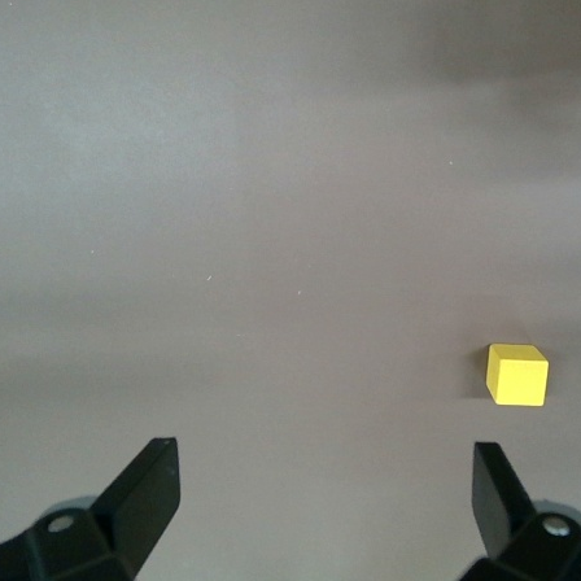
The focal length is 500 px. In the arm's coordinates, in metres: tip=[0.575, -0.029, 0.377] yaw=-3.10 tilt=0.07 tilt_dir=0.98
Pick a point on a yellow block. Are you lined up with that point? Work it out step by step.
Yellow block: at (518, 367)
Where the gripper would land: (364, 267)
Offset right in the image ≈ 0.156 m
Offset up in the image ≈ -0.098 m
Image right, in the arm's axes = (cos(yaw), sin(yaw)) = (cos(-3.10), sin(-3.10)) = (-0.999, -0.042)
Image up, in the arm's axes = (-sin(yaw), cos(yaw)) = (0.042, -0.999)
Move = offset right * image right + offset up * image up = 0.156 * (-0.999, -0.042) + (-0.098) * (0.042, -0.999) = (-0.160, 0.091) m
Goal = tip + move = (0.575, -0.029) + (-0.160, 0.091) = (0.415, 0.062) m
Distance to move = sqrt((-0.160)^2 + 0.091^2) = 0.184 m
Lined up (within 0.02 m)? 0.184 >= 0.02, so no
